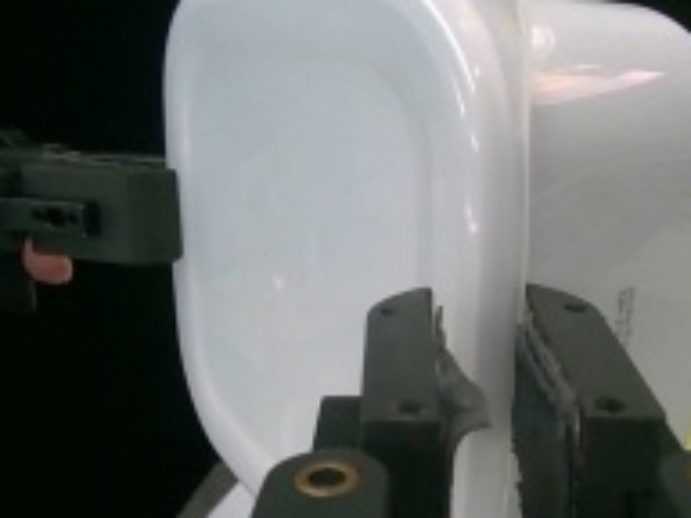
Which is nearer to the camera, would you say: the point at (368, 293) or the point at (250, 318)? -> point at (368, 293)
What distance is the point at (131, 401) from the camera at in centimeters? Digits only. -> 126.0
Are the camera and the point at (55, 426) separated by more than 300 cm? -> no
